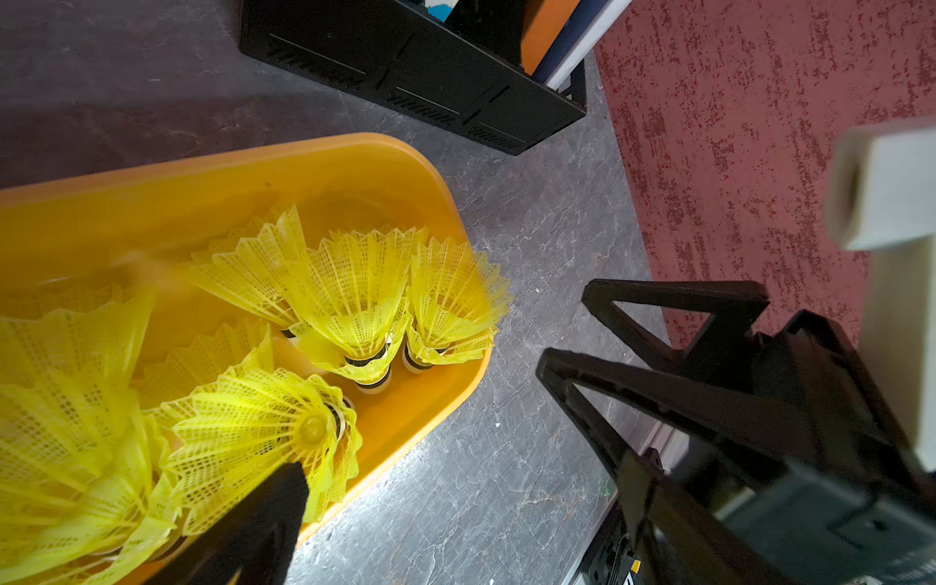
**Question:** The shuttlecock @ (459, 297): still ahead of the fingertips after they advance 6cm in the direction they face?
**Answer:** yes

